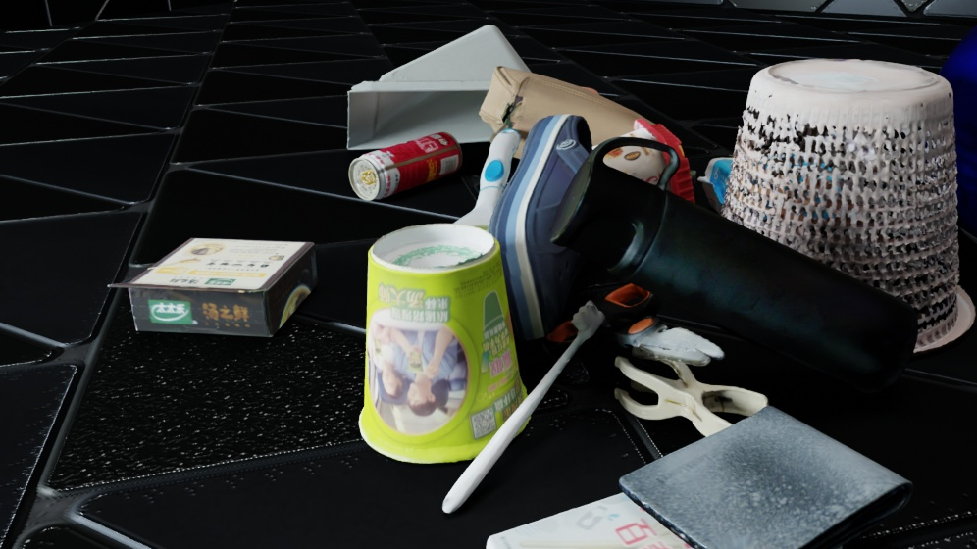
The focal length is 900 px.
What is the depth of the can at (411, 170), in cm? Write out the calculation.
Opposite edges: (350, 184), (460, 147)
Physical size across the line of sight ~ 13.4 cm
Size in the image = sqrt((460 - 350)**2 + (184 - 147)**2) = 116 px
Depth = focal length * physical size / size in the image = 900 * 13.4 / 116 = 104.0 cm
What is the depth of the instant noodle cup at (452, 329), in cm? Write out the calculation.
Opposite edges: (442, 223), (442, 463)
Physical size across the line of sight ~ 15.3 cm
Size in the image = 463 - 223 = 240 px
Depth = focal length * physical size / size in the image = 900 * 15.3 / 240 = 57.4 cm
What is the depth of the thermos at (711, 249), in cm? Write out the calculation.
Opposite edges: (576, 170), (910, 358)
Physical size across the line of sight ~ 25.0 cm
Size in the image = sqrt((910 - 576)**2 + (358 - 170)**2) = 383 px
Depth = focal length * physical size / size in the image = 900 * 25.0 / 383 = 58.7 cm
